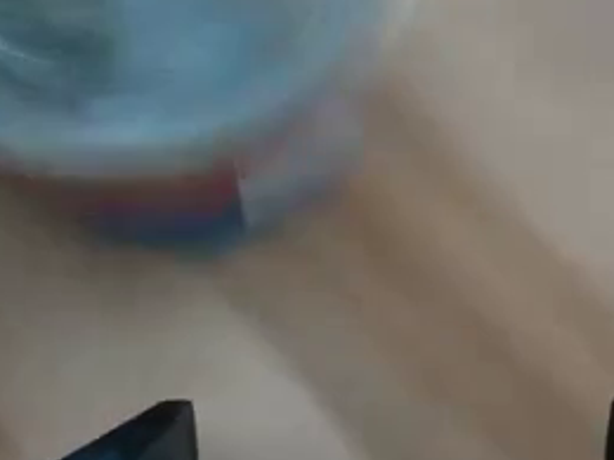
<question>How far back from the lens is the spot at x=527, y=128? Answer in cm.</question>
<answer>Around 15.4 centimeters</answer>
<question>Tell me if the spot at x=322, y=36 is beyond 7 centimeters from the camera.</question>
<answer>Yep</answer>
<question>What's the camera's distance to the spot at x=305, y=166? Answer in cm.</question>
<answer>Around 15.1 centimeters</answer>
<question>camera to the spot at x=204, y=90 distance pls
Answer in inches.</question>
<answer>Around 4.4 inches</answer>
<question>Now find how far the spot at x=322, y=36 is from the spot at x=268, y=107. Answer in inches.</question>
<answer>Around 0.5 inches</answer>
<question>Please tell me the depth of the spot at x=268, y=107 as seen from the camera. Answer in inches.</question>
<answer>Around 4.3 inches</answer>
